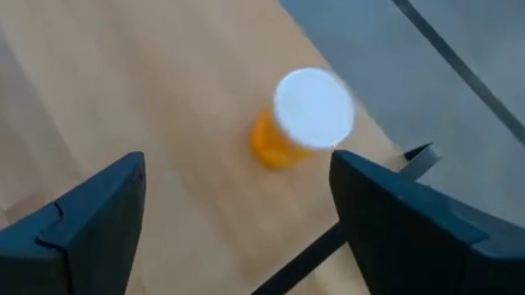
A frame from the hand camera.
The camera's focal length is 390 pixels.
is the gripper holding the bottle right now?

no, the bottle isn't held by the gripper.

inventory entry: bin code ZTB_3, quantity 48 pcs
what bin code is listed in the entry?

ZTB_3

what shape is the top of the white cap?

the top of the cap is round.

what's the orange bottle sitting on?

a light wooden surface

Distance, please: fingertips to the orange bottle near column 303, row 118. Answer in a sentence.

I estimate 0.102 meters.

